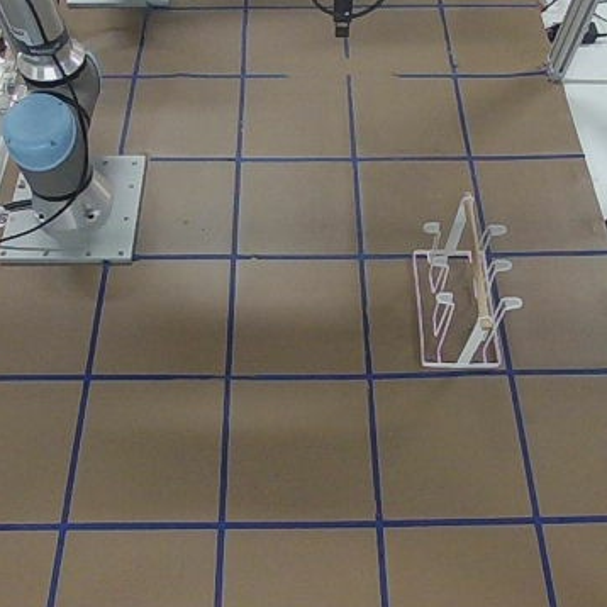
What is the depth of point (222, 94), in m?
1.393
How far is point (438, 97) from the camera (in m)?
1.382
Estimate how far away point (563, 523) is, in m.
0.941
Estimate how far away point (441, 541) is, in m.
0.930
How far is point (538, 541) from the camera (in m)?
0.928
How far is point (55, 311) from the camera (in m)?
1.127
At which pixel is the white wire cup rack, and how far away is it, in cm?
(460, 316), 111.5 cm
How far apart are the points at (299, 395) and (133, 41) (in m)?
0.955
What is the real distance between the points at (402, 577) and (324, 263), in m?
0.546
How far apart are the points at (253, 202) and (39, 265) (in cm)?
42.2
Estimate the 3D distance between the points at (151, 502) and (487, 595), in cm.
51.1
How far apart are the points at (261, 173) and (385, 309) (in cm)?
38.8
